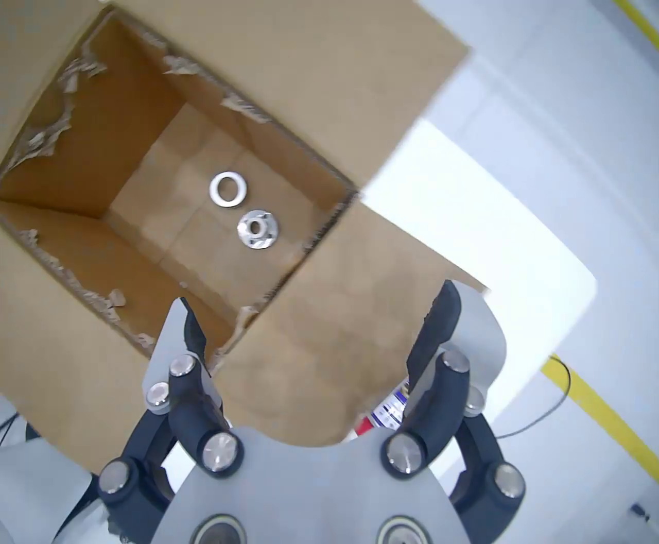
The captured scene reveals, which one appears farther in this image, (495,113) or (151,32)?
(495,113)

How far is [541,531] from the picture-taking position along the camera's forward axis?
1.02m

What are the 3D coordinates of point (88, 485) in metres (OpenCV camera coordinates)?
(-0.465, 0.412, 0.435)

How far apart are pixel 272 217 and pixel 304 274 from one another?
18.1 cm

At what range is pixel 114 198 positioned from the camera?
14.31 inches

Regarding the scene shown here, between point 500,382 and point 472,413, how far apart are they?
0.41m

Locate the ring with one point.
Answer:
(228,189)

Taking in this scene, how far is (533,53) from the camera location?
0.94 m

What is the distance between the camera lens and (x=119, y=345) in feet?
0.72

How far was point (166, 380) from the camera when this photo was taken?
3.18 inches

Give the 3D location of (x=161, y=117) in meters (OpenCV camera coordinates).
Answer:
(-0.238, -0.222, 0.339)

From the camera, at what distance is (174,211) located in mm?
369

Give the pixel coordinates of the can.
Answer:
(388, 408)

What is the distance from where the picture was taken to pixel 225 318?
1.245 feet

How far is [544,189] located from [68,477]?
1.62 meters

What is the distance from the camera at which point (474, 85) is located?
944 millimetres

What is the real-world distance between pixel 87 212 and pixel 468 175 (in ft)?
1.85

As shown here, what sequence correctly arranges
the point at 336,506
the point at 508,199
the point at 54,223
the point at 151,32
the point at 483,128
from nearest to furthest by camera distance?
the point at 336,506, the point at 151,32, the point at 54,223, the point at 508,199, the point at 483,128

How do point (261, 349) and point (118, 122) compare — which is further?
point (118, 122)
